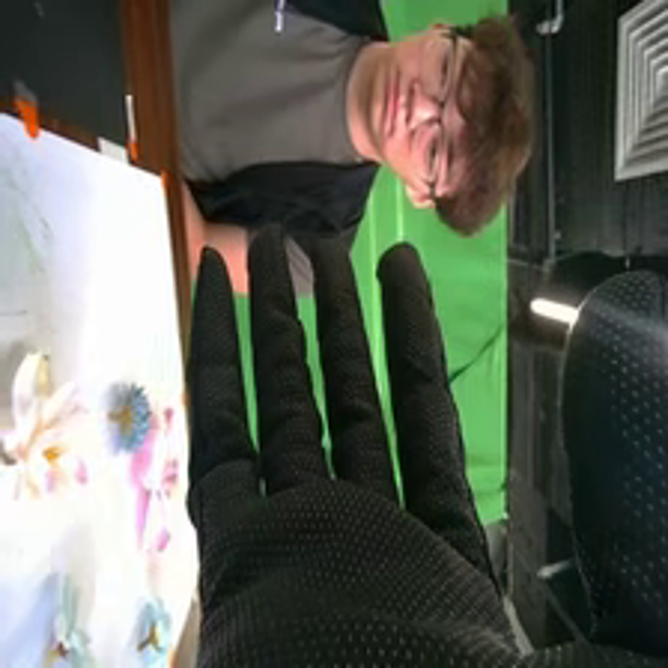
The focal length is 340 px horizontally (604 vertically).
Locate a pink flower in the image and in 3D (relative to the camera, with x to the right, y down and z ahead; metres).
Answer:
[153,469], at (-0.172, 0.073, 0.313)

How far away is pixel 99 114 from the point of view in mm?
291

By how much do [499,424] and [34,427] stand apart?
1612mm

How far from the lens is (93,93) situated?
0.284m

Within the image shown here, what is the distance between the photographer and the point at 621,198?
1.673 metres

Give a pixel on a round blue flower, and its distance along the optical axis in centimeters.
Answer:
(129, 416), 28.4 centimeters

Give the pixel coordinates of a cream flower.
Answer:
(43, 424)

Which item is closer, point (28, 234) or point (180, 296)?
point (28, 234)

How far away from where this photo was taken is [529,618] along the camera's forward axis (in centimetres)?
256.0

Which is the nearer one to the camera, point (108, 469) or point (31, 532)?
point (31, 532)

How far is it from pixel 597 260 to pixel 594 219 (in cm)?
13.0

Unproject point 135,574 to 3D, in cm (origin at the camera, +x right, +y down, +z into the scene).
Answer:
(-18.0, 12.2, 29.8)

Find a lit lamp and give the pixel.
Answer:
(556, 311)

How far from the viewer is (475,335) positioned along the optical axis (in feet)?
4.899

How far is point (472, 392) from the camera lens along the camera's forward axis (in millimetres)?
1511

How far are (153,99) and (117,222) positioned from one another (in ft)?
0.432

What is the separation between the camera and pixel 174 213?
0.433 meters

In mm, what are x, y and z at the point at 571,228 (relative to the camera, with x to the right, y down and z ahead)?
(1386, -346, 1982)

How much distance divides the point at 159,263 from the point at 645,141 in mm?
2071

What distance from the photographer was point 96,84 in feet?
0.945

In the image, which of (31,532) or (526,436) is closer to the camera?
(31,532)

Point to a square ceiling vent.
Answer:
(645,90)
